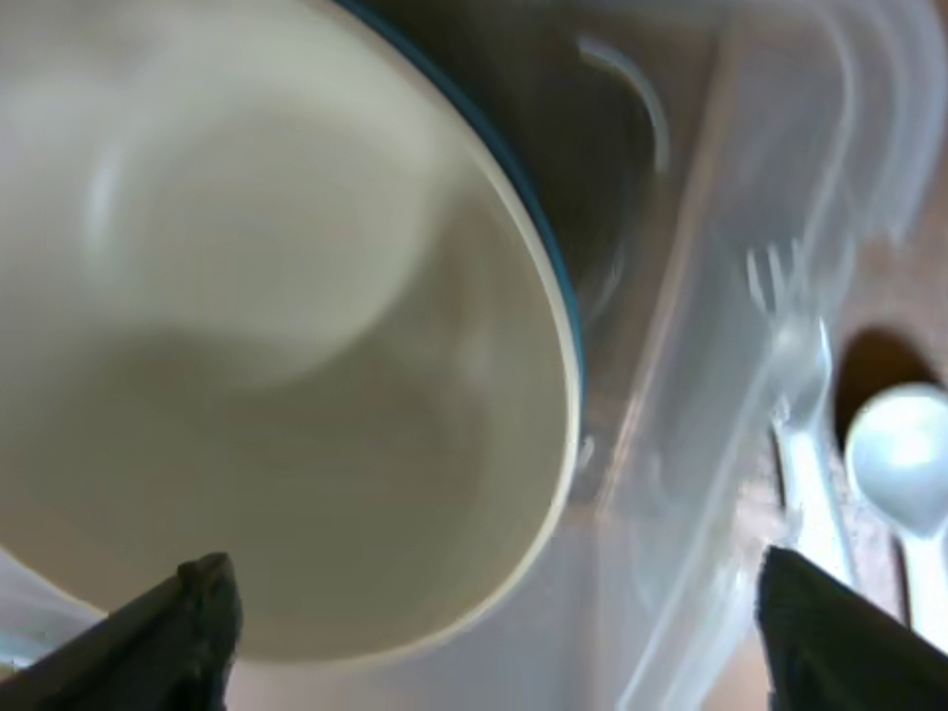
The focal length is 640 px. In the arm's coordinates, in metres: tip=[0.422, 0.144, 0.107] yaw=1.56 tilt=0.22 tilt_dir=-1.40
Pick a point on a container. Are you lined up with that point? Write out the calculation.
Container: pixel (721, 125)
Spot straight below the gripper: (566, 301)
Gap right in the picture ~ 0.036 m
Gap up in the picture ~ 0.052 m
Picture right, in the arm's axes = (cos(yaw), sin(yaw)) = (cos(1.56), sin(1.56)) = (0.011, 1.000)
Picture up, in the arm's axes = (-sin(yaw), cos(yaw)) = (-1.000, 0.011)
Move = gap right * picture right + gap up * picture up = 0.036 * (0.011, 1.000) + 0.052 * (-1.000, 0.011) = (-0.052, 0.037) m
Goal = tip + move = (0.422, 0.144) + (-0.052, 0.037) = (0.370, 0.181) m
Length of the move = sqrt((-0.052)**2 + 0.037**2) = 0.064 m
Lined up (within 0.02 m)? 0.064 >= 0.02, so no
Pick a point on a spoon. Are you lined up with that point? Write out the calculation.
Spoon: pixel (907, 453)
Spot straight below the gripper: (566, 301)
Gap right in the picture ~ 0.101 m
Gap up in the picture ~ -0.033 m
Picture right, in the arm's axes = (cos(yaw), sin(yaw)) = (cos(1.56), sin(1.56)) = (0.011, 1.000)
Picture up, in the arm's axes = (-sin(yaw), cos(yaw)) = (-1.000, 0.011)
Move = gap right * picture right + gap up * picture up = 0.101 * (0.011, 1.000) + (-0.033) * (-1.000, 0.011) = (0.034, 0.101) m
Goal = tip + move = (0.422, 0.144) + (0.034, 0.101) = (0.456, 0.245) m
Length of the move = sqrt(0.034**2 + 0.101**2) = 0.107 m
Lined up (within 0.02 m)? 0.107 >= 0.02, so no
